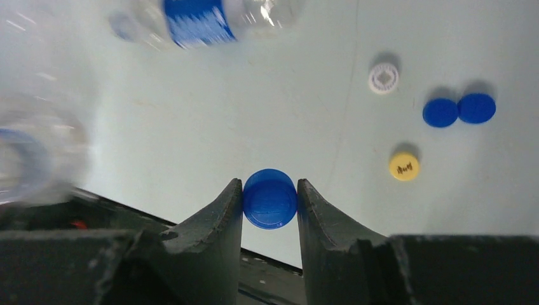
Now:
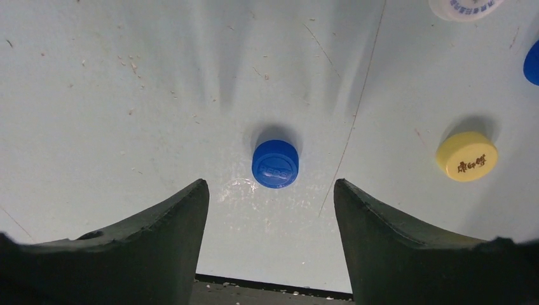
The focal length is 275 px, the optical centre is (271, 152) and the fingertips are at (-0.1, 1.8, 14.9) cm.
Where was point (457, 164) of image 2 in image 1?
[397, 168]
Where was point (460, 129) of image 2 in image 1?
[398, 150]
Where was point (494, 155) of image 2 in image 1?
[416, 164]
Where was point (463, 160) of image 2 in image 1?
[399, 165]
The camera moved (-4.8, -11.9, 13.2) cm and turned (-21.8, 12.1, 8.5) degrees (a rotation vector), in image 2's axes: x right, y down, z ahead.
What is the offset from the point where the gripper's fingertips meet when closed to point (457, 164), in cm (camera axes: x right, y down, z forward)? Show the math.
Same point in image 1: (397, 168)
Lens distortion: small
With the camera's turn undone = (397, 168) rotated by (21.8, -12.1, -8.5) degrees = (330, 48)
Parallax in x = 330 - 457 = -127 px
Pixels from centre = 330 - 271 = 59 px
Depth = (focal length * move right - pixels from centre * move ahead) / parallax = (275 * (-4.8) - 59 * 13.2) / (-127) = (-1320 - 778.8) / (-127) = -2098.8 / (-127) = 16.5 cm
Right of the camera = (x - centre x) * depth / focal length = (457 - 271) * 16.5 / 275 = 11.2 cm
Down from the camera = (y - centre y) * depth / focal length = (164 - 152) * 16.5 / 275 = 0.7 cm
From the fingertips = (right, down, depth) - fingertips = (11.2, 0.7, 16.5) - (-0.1, 1.8, 14.9) = (11.3, -1.1, 1.6) cm
Is that point where the fingertips would close? no
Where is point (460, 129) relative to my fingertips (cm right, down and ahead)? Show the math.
Same point in image 1: (398, 150)
Lens distortion: small
With the camera's turn undone = (398, 150) rotated by (21.8, -12.1, -8.5) degrees = (331, 28)
Parallax in x = 331 - 460 = -129 px
Pixels from centre = 331 - 271 = 60 px
Depth = (focal length * move right - pixels from centre * move ahead) / parallax = (275 * (-4.8) - 60 * 13.2) / (-129) = (-1320 - 792) / (-129) = -2112 / (-129) = 16.4 cm
Right of the camera = (x - centre x) * depth / focal length = (460 - 271) * 16.4 / 275 = 11.3 cm
Down from the camera = (y - centre y) * depth / focal length = (129 - 152) * 16.4 / 275 = -1.4 cm
From the fingertips = (right, down, depth) - fingertips = (11.3, -1.4, 16.4) - (-0.1, 1.8, 14.9) = (11.4, -3.2, 1.5) cm
Is that point where the fingertips would close? no
